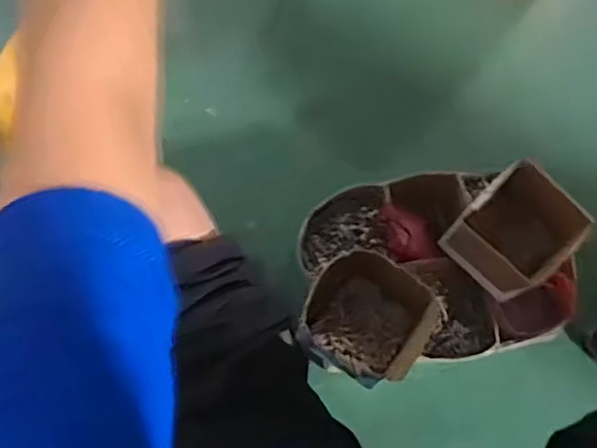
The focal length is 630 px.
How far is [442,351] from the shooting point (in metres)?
0.944

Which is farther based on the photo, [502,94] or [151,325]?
[502,94]

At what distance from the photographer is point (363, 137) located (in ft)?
5.145

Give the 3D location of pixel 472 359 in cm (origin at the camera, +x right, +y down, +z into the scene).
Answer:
(24.8, 19.5, 90.1)

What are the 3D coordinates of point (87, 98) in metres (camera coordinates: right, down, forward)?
(-0.083, -0.049, 0.251)

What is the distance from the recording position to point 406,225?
91.8 cm

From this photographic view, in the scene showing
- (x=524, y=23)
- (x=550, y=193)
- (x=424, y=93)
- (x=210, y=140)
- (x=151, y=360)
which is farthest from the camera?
(x=424, y=93)

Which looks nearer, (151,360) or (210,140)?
(151,360)

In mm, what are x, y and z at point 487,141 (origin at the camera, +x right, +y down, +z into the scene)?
(420, -181, 1425)

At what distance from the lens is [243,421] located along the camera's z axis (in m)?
0.664

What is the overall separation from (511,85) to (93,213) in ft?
4.172

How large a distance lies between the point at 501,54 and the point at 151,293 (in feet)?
4.144

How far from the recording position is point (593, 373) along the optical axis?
33.45 inches

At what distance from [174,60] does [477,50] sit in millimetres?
687

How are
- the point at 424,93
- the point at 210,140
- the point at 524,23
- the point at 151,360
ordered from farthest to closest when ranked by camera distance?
the point at 424,93, the point at 524,23, the point at 210,140, the point at 151,360

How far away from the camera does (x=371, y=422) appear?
94.0cm

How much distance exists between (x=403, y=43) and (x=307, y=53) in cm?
23.5

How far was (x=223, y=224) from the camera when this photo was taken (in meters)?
0.983

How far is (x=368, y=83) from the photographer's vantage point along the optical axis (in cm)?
152.3

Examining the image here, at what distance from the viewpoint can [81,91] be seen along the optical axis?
25.0cm

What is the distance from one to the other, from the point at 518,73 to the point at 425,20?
231 mm

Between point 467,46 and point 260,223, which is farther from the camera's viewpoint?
point 467,46

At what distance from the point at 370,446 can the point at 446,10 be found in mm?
922
